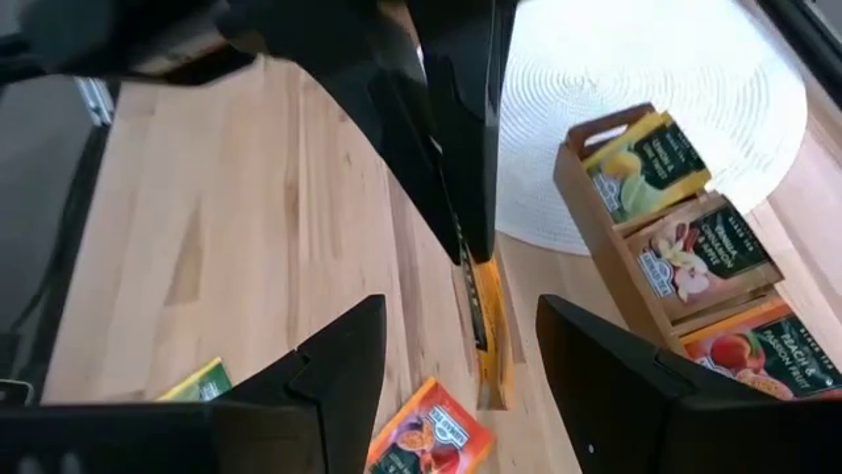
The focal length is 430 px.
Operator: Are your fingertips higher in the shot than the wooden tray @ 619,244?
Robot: no
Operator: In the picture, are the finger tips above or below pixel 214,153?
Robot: below
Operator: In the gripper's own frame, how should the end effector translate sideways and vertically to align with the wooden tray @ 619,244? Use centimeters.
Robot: right 12.2 and down 5.2
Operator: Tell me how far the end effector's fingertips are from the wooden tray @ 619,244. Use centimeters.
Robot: 22.4
